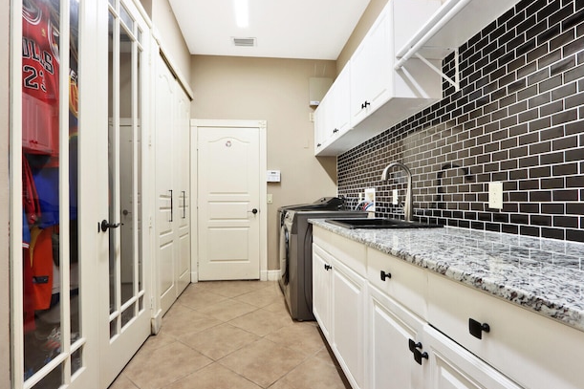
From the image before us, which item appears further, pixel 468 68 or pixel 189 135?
pixel 189 135

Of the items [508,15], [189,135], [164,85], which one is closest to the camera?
[508,15]

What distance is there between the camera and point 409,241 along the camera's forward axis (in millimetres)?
1134

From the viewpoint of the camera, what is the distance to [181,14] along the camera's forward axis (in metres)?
2.91

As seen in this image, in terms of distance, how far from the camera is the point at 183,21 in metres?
3.02

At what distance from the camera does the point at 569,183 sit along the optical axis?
41.3 inches

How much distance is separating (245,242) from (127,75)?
234cm

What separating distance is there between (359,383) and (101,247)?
1.39 meters

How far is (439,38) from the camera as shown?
4.97ft

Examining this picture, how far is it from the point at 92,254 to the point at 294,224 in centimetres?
144

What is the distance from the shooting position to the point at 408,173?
188 cm

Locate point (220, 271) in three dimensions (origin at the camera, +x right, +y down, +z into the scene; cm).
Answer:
(-89, 96, 372)

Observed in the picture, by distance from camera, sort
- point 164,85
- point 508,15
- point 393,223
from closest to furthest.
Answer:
point 508,15
point 393,223
point 164,85

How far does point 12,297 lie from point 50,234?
0.28 meters

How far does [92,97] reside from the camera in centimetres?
145

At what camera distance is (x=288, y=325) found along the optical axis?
241 cm

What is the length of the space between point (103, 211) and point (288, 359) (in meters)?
1.39

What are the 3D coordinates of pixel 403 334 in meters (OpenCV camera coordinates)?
(0.36, 0.45, 0.96)

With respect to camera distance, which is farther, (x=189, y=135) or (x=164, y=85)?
(x=189, y=135)

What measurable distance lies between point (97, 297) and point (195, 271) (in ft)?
7.40

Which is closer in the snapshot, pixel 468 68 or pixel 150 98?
pixel 468 68

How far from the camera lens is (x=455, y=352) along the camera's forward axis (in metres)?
0.72

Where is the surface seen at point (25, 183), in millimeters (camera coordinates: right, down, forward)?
(-930, -40, 1041)
